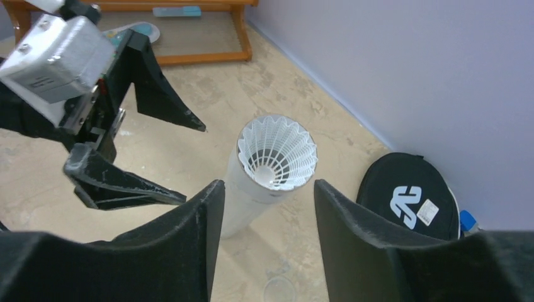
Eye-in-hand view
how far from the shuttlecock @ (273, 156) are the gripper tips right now 9.1 cm.
